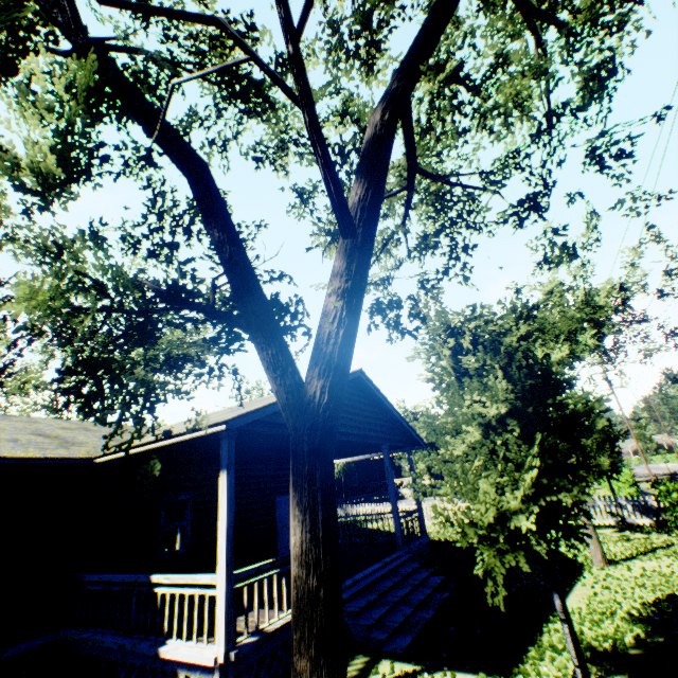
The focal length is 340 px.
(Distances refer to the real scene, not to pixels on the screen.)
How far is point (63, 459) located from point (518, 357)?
9.17 m

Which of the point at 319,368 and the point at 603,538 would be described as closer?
the point at 319,368

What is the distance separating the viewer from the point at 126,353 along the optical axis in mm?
2225

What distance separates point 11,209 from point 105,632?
871 cm

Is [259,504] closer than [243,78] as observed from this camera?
No

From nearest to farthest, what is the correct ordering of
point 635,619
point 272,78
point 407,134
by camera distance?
1. point 272,78
2. point 407,134
3. point 635,619

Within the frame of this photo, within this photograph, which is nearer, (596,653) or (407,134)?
(407,134)

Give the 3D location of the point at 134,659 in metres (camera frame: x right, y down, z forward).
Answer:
(-3.75, 5.86, 6.20)

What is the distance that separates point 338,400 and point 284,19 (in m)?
1.46

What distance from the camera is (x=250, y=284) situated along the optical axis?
167cm

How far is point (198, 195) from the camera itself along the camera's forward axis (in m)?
1.80

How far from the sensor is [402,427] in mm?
13852

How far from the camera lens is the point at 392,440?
13266 millimetres

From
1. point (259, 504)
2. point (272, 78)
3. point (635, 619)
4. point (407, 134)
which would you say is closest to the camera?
point (272, 78)

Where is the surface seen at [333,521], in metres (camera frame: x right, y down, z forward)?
(-0.02, 0.73, 1.36)

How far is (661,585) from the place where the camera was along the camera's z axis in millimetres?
8539

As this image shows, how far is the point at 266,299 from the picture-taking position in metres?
1.70

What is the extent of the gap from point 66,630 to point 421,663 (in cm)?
746

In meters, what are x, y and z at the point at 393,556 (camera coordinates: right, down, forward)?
(1.69, 6.74, 10.49)

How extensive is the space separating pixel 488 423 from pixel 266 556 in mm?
10911

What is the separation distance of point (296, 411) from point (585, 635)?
29.8 feet

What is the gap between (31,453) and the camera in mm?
6949

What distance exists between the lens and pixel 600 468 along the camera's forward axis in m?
17.5
